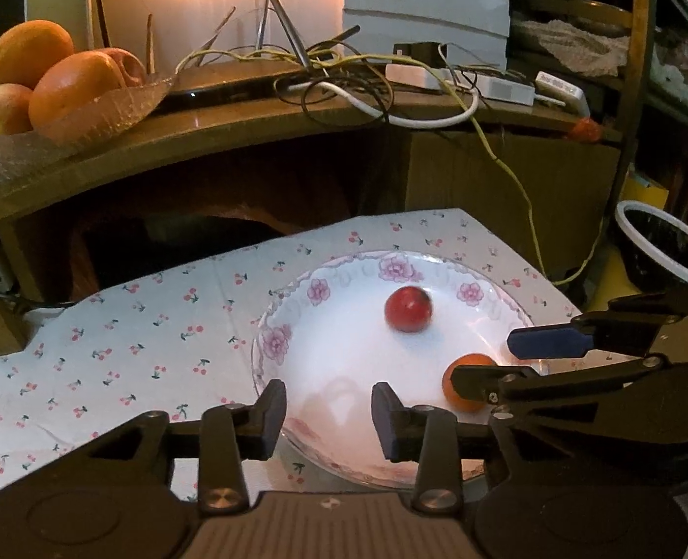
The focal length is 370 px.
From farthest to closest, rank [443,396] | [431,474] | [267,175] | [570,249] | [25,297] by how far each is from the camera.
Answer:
[570,249] > [267,175] > [25,297] > [443,396] > [431,474]

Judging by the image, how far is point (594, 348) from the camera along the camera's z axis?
0.479 feet

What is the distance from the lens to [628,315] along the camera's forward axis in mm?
140

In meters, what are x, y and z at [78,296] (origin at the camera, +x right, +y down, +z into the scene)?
(-0.265, 0.013, 0.297)

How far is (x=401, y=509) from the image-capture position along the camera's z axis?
55 millimetres

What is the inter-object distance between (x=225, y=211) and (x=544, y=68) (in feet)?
2.28

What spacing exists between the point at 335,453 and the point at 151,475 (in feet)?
0.41

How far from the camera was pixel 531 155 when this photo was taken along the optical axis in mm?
402

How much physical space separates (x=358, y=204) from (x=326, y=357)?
24.5cm

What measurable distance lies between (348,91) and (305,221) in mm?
148

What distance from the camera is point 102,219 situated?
0.31m

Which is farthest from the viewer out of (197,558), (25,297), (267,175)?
(267,175)

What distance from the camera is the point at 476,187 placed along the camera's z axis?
1.311 ft

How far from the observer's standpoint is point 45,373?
214 millimetres

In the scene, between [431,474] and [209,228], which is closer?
[431,474]

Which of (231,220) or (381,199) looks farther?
(381,199)

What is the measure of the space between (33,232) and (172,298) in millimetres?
163

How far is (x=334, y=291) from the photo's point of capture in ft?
0.87

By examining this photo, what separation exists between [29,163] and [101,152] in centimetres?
6.2

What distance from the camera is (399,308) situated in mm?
240

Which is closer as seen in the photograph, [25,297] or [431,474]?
[431,474]

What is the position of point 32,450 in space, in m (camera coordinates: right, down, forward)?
(-0.214, 0.113, 0.161)

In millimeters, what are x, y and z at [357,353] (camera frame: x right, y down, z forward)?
(9, 48, 236)
